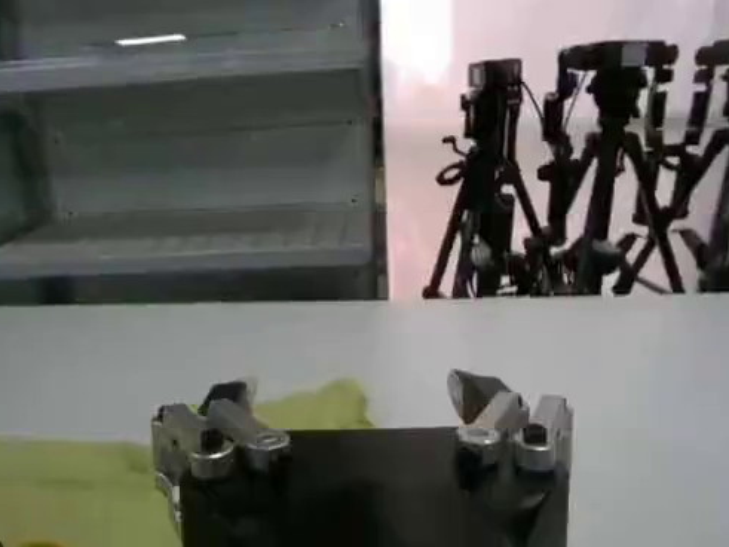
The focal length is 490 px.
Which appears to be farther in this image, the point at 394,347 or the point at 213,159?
the point at 213,159

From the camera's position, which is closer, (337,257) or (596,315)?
(596,315)

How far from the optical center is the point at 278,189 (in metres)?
1.30

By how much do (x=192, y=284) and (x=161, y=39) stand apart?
0.63 meters

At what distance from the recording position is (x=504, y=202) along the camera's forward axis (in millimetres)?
960

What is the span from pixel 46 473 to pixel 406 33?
3.973 ft

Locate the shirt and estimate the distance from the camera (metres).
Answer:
(14, 485), 0.300 metres

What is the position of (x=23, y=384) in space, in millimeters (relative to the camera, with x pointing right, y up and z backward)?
(-302, -97, -417)

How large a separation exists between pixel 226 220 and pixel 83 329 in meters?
0.71

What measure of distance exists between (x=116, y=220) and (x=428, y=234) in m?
0.83

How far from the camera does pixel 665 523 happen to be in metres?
0.26

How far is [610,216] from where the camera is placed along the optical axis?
3.641 feet

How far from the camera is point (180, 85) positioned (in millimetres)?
1223

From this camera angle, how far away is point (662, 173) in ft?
4.01

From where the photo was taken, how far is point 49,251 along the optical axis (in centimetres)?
106.3

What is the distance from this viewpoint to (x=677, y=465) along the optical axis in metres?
0.30

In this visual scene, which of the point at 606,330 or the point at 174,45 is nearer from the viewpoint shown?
the point at 606,330

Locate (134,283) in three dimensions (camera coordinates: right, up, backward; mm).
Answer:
(-646, -27, -1350)
